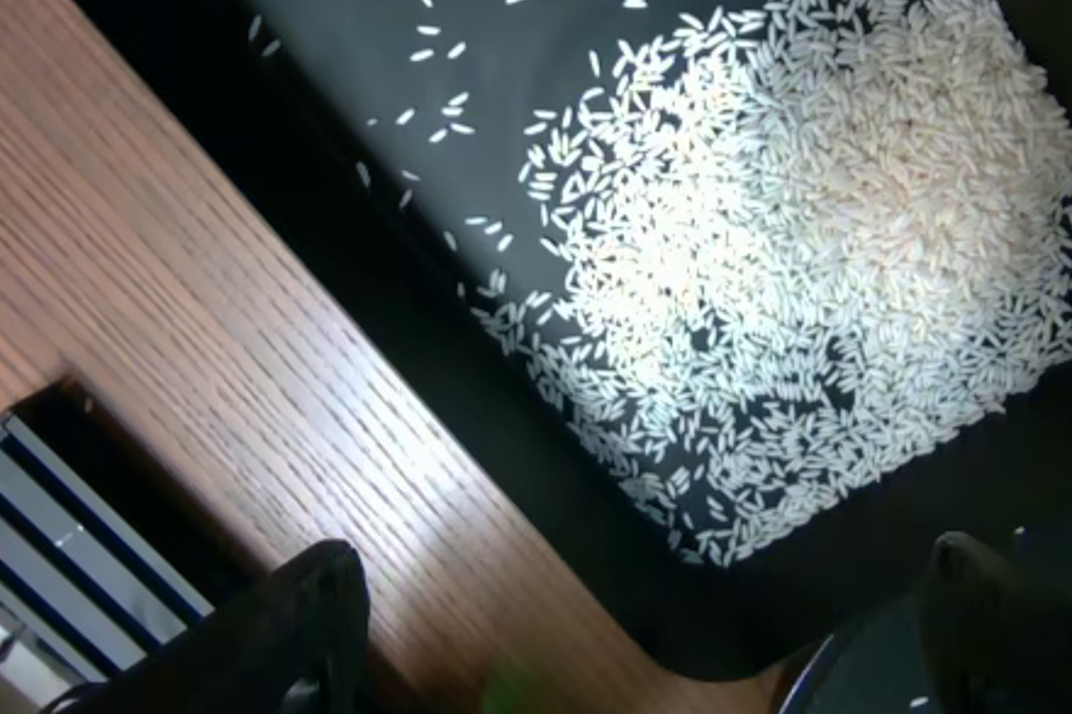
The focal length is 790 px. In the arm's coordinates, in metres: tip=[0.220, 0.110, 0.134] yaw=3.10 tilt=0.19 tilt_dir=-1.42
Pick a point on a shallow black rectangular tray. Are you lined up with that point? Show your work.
Shallow black rectangular tray: at (130, 54)
Spot straight below the gripper: (656, 284)
Offset right in the picture ≈ -0.127 m
Offset up in the picture ≈ 0.064 m
Picture right, in the arm's axes = (cos(yaw), sin(yaw)) = (cos(3.10), sin(3.10)) = (-0.999, 0.042)
Picture up, in the arm's axes = (-sin(yaw), cos(yaw)) = (-0.042, -0.999)
Move = offset right × picture right + offset up × picture up = -0.127 × (-0.999, 0.042) + 0.064 × (-0.042, -0.999) = (0.124, -0.069) m
Target = tip + move = (0.220, 0.110) + (0.124, -0.069) = (0.344, 0.041) m
Length of the move = √(0.124² + (-0.069)²) = 0.142 m
Lined up (within 0.02 m)? 0.142 ≥ 0.02, so no
